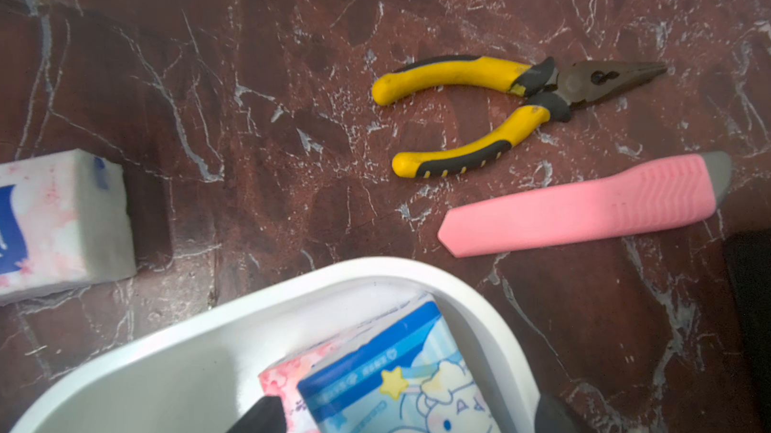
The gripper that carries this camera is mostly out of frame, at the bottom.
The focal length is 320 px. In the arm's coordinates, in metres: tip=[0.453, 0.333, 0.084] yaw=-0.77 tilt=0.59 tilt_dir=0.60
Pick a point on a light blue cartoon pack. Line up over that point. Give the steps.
Light blue cartoon pack: at (420, 413)
Where the gripper would land: (407, 402)
Gap right in the image: about 0.004 m
Gap up in the image: about -0.003 m
Image right, in the arm's axes = (cos(yaw), sin(yaw)) = (cos(-0.77), sin(-0.77)) = (0.718, -0.696)
Image up, in the arm's axes = (-sin(yaw), cos(yaw)) = (0.696, 0.718)
Move = gap right * image right + gap up * image up = 0.004 * (0.718, -0.696) + (-0.003) * (0.696, 0.718) = (0.001, -0.005) m
New position = tip + move = (0.453, 0.333) + (0.001, -0.005) = (0.454, 0.328) m
Length of the move = sqrt(0.001^2 + (-0.005)^2) = 0.005 m
Lined up to begin with (within 0.02 m)? 0.005 < 0.02, so yes
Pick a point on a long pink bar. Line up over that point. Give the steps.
Long pink bar: at (584, 205)
Where the gripper would land: (407, 402)
Gap right in the image: about 0.095 m
Gap up in the image: about 0.070 m
Image right, in the arm's axes = (cos(yaw), sin(yaw)) = (cos(-0.77), sin(-0.77)) = (0.718, -0.696)
Image up, in the arm's axes = (-sin(yaw), cos(yaw)) = (0.696, 0.718)
Move = gap right * image right + gap up * image up = 0.095 * (0.718, -0.696) + 0.070 * (0.696, 0.718) = (0.117, -0.016) m
New position = tip + move = (0.453, 0.333) + (0.117, -0.016) = (0.570, 0.317) m
Length of the move = sqrt(0.117^2 + (-0.016)^2) = 0.118 m
Lined up to begin with (within 0.02 m)? 0.118 >= 0.02, so no
